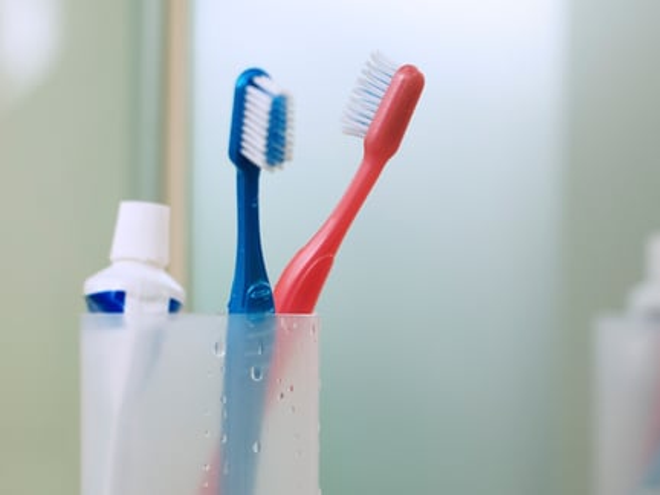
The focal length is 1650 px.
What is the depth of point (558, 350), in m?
0.670
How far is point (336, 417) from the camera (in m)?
0.572
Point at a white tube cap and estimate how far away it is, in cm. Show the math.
Pixel: (142, 232)
Edges: (141, 202), (142, 262)
Span in pixels = √((142 − 141)² + (262 − 202)²) = 60 px
Real span ≈ 1.9 cm
Depth = focal length × real span / span in pixels = 1650 × 1.9 / 60 = 52.2 cm
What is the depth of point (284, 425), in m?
0.504
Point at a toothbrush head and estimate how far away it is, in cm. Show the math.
Pixel: (382, 104)
Edges: (368, 153), (396, 66)
Span in pixels = √((396 − 368)² + (153 − 66)²) = 91 px
Real span ≈ 2.9 cm
Depth = focal length × real span / span in pixels = 1650 × 2.9 / 91 = 52.6 cm
